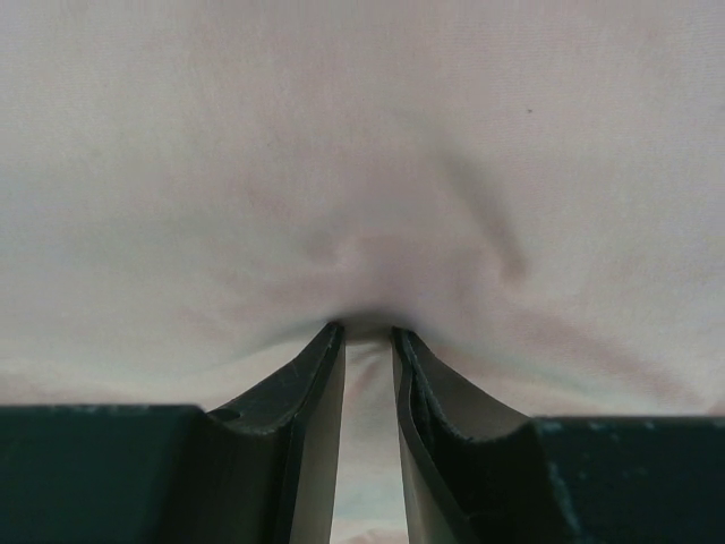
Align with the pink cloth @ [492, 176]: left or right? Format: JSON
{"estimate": "right"}

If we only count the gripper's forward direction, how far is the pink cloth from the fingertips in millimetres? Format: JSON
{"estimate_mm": 16}

